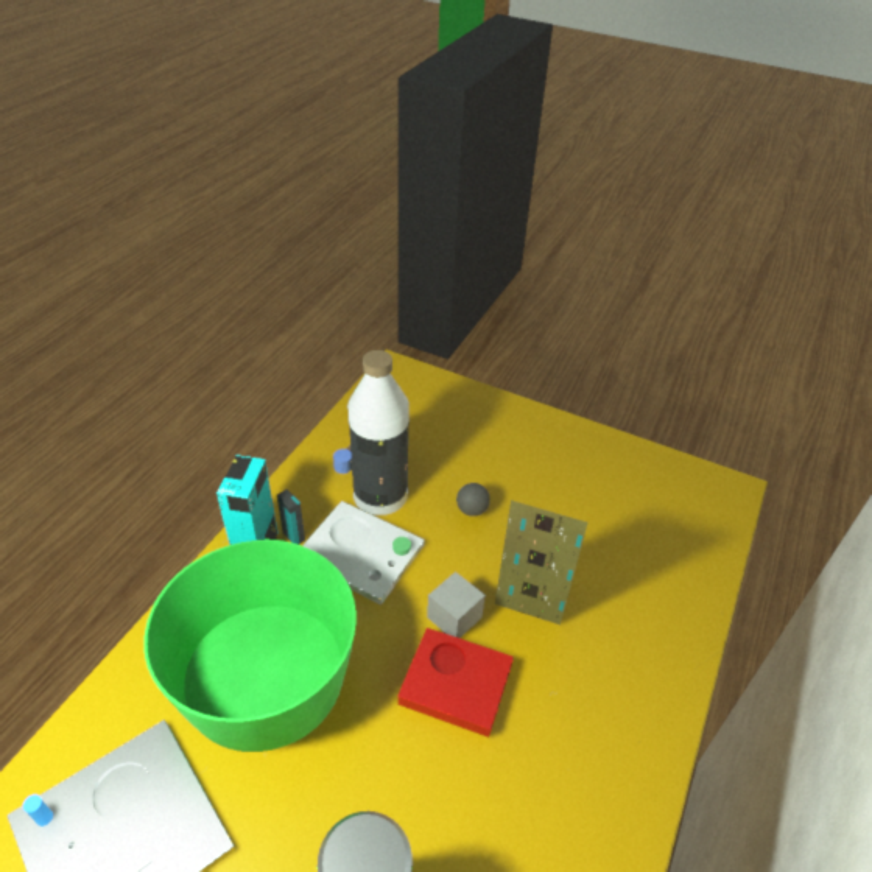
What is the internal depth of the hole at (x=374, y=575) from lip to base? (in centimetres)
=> 0.8 centimetres
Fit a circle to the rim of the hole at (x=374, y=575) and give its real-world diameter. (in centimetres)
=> 1.5 centimetres
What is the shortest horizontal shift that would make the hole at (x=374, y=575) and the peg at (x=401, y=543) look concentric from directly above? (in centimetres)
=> 4.7 centimetres
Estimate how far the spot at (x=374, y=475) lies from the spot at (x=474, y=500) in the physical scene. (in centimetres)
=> 12.0 centimetres
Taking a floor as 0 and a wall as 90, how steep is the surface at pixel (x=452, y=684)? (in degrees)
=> 0 degrees
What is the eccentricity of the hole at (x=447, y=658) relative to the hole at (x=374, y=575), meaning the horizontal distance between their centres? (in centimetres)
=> 13.0 centimetres
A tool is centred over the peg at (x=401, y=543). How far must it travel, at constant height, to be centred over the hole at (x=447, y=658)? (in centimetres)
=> 14.9 centimetres
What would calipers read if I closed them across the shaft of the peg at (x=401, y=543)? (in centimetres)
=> 2.1 centimetres
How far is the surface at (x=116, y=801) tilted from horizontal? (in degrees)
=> 0 degrees
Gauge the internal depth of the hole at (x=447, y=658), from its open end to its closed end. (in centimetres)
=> 0.7 centimetres
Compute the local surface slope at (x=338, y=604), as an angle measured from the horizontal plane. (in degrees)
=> 81 degrees
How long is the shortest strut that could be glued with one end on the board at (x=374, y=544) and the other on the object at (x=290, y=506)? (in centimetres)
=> 0.6 centimetres
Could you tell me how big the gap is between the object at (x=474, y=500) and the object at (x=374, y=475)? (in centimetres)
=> 6.1 centimetres
